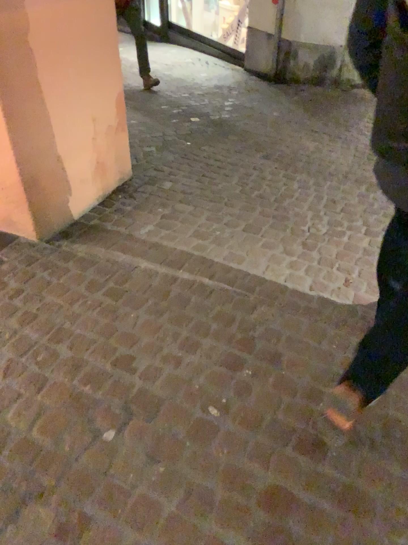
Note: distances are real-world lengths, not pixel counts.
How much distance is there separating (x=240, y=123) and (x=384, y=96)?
10.5ft

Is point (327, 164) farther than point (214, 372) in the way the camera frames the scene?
Yes

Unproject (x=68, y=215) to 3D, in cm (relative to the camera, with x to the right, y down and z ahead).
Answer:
(-73, -28, 244)

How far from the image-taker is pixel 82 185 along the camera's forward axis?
2512mm

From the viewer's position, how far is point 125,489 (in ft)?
4.27

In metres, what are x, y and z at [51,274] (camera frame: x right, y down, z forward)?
(-0.70, 0.04, 2.08)

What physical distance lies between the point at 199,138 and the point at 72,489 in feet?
9.70

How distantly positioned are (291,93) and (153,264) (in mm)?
3499

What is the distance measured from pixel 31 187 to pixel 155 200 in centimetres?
81

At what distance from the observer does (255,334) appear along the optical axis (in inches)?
72.6

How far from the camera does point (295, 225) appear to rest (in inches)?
103

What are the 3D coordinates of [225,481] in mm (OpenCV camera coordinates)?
(65, 633, 1326)

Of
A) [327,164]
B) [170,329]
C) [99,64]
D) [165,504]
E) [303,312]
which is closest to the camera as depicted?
[165,504]

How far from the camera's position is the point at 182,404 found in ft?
5.07

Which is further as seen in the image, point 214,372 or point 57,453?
point 214,372

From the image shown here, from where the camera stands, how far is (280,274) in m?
2.20

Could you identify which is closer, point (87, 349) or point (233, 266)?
point (87, 349)

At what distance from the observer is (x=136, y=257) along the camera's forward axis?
2248mm

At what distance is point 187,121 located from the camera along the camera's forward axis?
4.05 m

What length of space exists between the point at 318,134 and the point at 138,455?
3.27 metres

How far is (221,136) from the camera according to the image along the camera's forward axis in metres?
3.74

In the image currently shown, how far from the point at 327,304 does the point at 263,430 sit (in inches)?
30.1

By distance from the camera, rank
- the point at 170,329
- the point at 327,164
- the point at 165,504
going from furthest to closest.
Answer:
the point at 327,164, the point at 170,329, the point at 165,504
